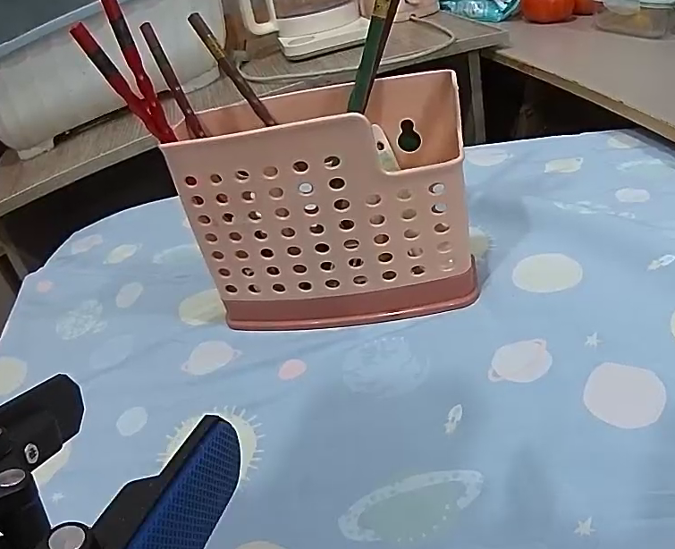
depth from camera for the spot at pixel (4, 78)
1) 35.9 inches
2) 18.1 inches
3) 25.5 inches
3
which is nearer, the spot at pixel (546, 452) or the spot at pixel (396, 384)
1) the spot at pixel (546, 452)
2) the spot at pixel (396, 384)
1
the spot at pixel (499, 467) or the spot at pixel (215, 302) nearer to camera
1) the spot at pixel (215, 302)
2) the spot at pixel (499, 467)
2
